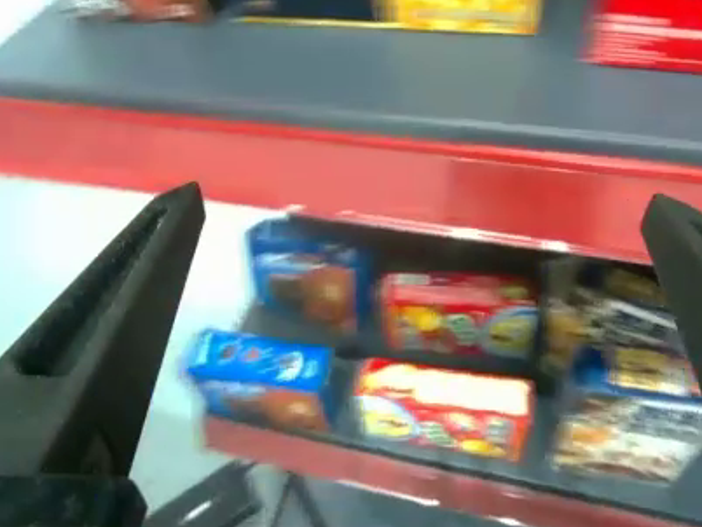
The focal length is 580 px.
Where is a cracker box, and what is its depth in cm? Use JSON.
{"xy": [430, 407], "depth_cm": 53.4}
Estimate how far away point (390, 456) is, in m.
0.589
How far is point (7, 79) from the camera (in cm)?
29.8
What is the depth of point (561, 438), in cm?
51.7
